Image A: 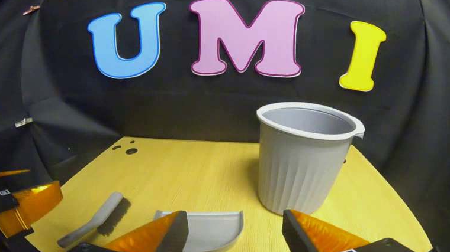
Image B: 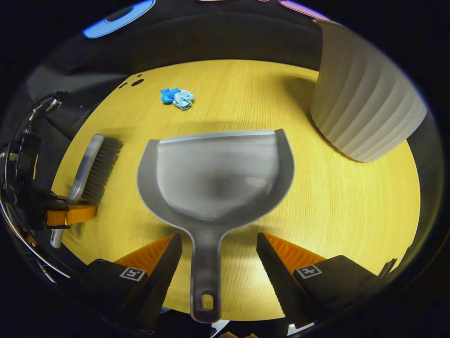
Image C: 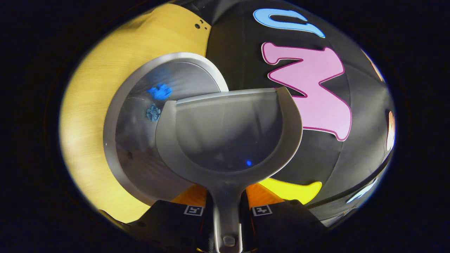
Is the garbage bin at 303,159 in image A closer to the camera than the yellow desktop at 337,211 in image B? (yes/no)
no
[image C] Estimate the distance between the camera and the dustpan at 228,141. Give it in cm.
14.9
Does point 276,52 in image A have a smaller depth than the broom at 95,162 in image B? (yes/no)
no
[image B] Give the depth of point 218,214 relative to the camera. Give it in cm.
16.4
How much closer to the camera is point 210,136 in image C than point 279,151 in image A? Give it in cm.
14.8
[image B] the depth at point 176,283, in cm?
12.8
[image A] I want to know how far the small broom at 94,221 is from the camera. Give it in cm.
27.3
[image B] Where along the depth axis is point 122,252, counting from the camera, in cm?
14.8
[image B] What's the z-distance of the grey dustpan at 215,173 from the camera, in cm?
19.1
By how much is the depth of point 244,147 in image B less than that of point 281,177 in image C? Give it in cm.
13.9
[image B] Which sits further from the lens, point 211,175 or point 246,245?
point 211,175
